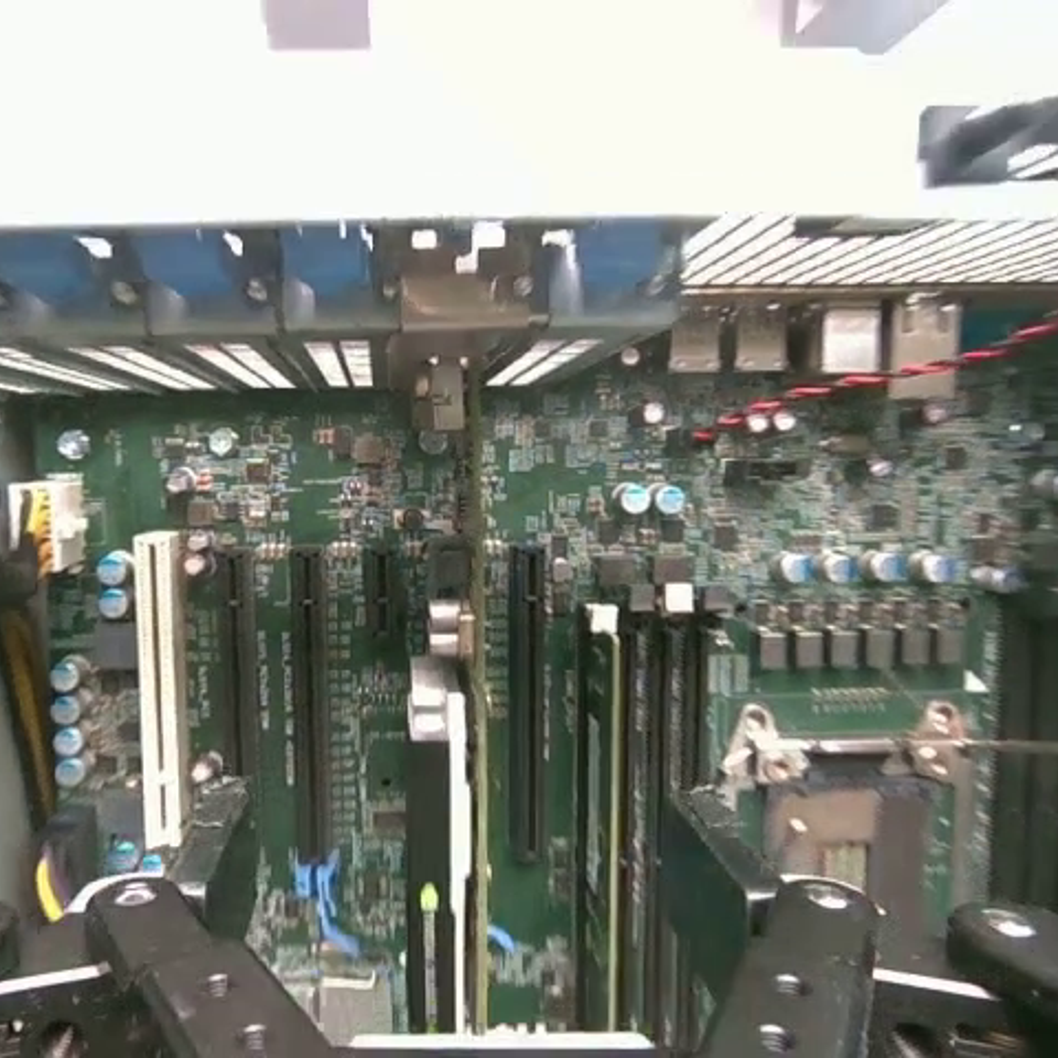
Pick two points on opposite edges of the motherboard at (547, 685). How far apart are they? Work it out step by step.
True size ≈ 27.5 cm
Endpoints: (51, 715), (1002, 659)
Size in the image = √((1002 − 51)² + (715 − 659)²) = 953 px
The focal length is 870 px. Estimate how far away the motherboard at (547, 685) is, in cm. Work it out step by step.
Distance from the camera = focal length × true size / size in the image = 870 × 27.5 / 953 = 25.1 cm
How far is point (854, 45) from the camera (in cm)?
24.4
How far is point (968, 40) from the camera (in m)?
0.26
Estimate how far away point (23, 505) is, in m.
0.22
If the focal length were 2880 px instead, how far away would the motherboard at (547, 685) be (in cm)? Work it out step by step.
Distance from the camera = focal length × true size / size in the image = 2880 × 27.5 / 953 = 83.1 cm
